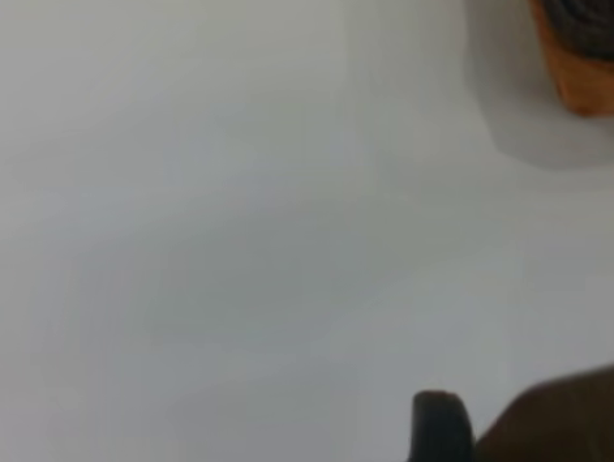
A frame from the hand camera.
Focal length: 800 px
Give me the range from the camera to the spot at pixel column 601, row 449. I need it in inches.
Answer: Approx. 44.2 in.
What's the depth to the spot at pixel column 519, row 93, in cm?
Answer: Approx. 50.0 cm.
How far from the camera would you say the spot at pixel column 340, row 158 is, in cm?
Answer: Approx. 49.5 cm.
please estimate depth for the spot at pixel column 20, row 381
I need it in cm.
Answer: Approx. 45.7 cm.
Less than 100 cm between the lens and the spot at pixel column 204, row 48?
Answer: Yes.
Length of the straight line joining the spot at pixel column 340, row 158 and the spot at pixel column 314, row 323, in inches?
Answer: Approx. 4.2 in.
